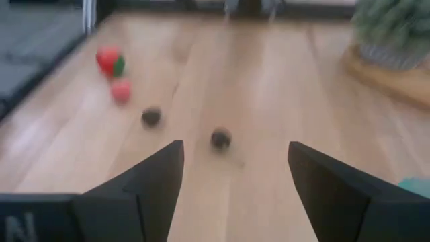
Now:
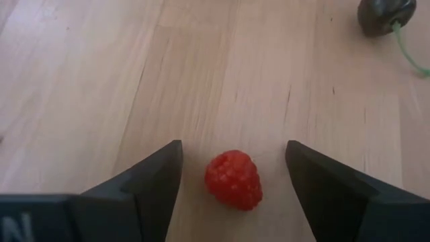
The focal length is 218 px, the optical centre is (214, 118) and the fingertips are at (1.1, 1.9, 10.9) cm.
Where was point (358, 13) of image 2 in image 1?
[211, 139]
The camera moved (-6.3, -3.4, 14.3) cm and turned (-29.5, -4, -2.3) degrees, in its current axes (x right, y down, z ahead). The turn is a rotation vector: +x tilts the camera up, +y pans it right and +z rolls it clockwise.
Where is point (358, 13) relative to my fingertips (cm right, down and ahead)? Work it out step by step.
Match in image 1: (211, 139)
Lens distortion: small
Corrected for the turn = (211, 139) rotated by (29.5, 4, 2.3) degrees = (229, 21)
Disparity in x = 229 - 358 = -129 px
Pixels from centre = 229 - 214 = 15 px
Depth = (focal length × move right - pixels from centre × move ahead) / disparity = (218 × (-6.3) - 15 × 14.3) / (-129) = (-1373.4 - 214.5) / (-129) = -1587.9 / (-129) = 12.3 cm
Right of the camera ≈ 8.3 cm
Down from the camera ≈ -6.0 cm
Offset = (right, down, depth) - fingertips = (8.3, -6.0, 12.3) - (1.1, 1.9, 10.9) = (7.2, -7.9, 1.4) cm
Is that point where the fingertips would close? no
